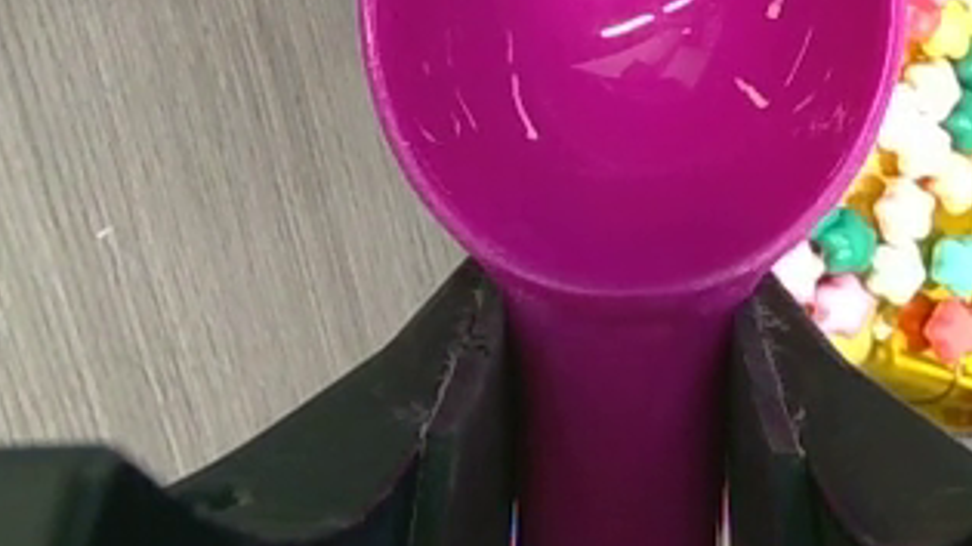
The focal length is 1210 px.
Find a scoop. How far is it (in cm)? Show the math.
Pixel: (634, 4)
Edges: (390, 141), (868, 141)
Size in the image = 868 - 390 = 478 px
Real size ≈ 4.9 cm
Depth = focal length × real size / size in the image = 1210 × 4.9 / 478 = 12.4 cm
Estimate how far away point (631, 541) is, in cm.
12.7
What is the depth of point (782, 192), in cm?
12.5
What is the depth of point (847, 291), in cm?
41.9
